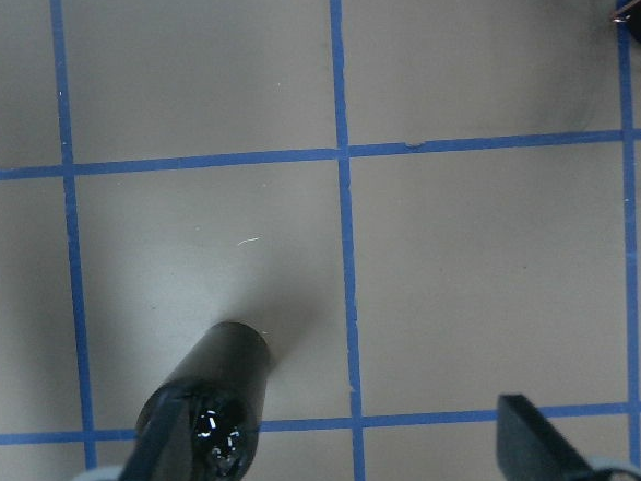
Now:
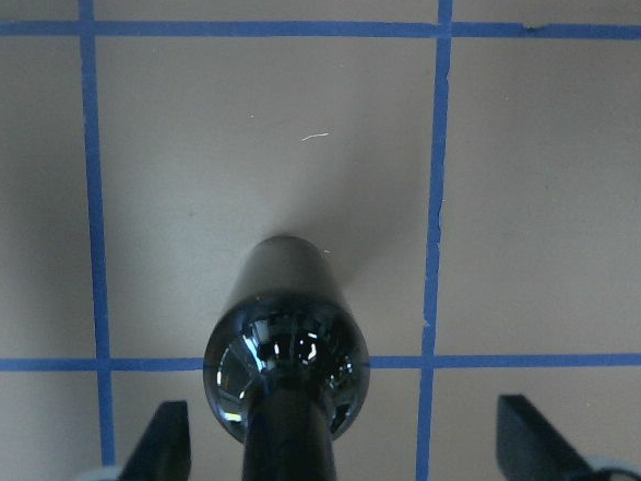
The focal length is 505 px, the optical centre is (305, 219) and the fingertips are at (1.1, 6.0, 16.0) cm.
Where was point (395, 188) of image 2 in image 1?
[316, 278]
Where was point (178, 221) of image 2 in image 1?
[144, 314]
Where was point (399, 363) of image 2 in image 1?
[332, 424]
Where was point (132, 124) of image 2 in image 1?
[105, 240]
